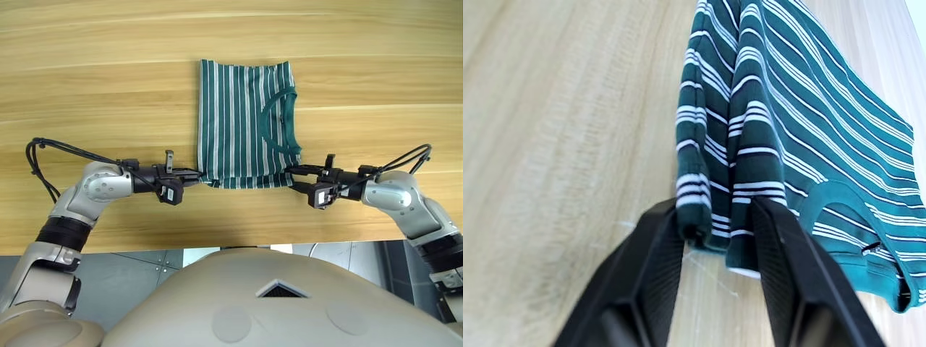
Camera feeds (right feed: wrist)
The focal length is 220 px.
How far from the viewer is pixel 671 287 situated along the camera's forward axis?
7.6 centimetres

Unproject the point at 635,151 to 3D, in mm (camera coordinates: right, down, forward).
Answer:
(-33, -18, 116)

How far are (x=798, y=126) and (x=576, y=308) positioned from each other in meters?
0.17

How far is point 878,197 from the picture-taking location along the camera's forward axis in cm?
21.4

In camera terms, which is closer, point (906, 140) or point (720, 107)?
point (720, 107)

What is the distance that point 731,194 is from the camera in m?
0.11

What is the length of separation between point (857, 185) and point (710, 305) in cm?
17.3

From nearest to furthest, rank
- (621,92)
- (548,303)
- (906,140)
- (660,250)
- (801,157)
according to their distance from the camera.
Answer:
(660,250) < (548,303) < (621,92) < (801,157) < (906,140)

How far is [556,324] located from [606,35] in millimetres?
146

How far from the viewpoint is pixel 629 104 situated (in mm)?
120

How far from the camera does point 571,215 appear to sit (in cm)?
9.9

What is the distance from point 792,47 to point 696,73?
11.4cm

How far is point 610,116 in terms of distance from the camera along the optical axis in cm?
11.5

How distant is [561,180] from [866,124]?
28.8 centimetres

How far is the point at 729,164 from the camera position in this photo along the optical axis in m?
0.11

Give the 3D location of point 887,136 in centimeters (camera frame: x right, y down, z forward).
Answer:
(22.3, -5.8, 25.7)

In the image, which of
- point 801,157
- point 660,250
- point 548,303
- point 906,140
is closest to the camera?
point 660,250

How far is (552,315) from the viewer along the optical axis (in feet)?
0.29

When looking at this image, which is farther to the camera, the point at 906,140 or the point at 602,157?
the point at 906,140

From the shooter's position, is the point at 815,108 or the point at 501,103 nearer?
the point at 501,103

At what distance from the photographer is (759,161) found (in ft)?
0.35

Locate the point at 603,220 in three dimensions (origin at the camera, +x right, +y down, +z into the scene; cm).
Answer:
(-4.4, 1.6, 10.3)

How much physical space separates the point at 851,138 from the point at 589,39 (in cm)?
23.3
